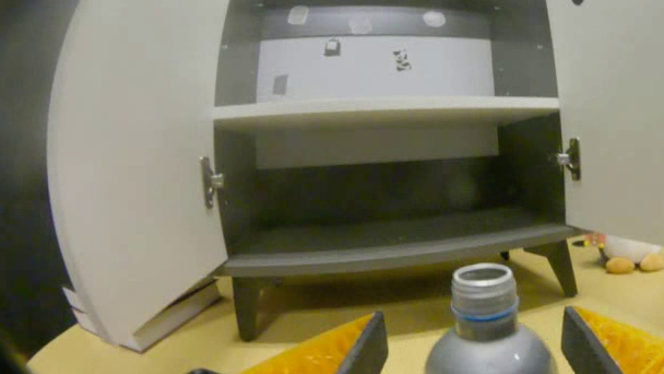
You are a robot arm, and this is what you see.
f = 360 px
Query: Depth reading at the spot at pixel column 223, row 7?
A) 214 mm
B) 367 mm
C) 125 mm
Result: B
Query: Of the spot at pixel column 544, row 280 and the spot at pixel column 217, row 195, which is a longer way from the camera?
A) the spot at pixel column 217, row 195
B) the spot at pixel column 544, row 280
Result: B
Query: What's nearer the camera in this picture, the spot at pixel column 464, row 44 or the spot at pixel column 594, row 177?
A) the spot at pixel column 464, row 44
B) the spot at pixel column 594, row 177
Result: B
Query: How far does the camera sit from the spot at pixel column 604, row 185?
A) 167 mm
B) 300 mm
Result: B
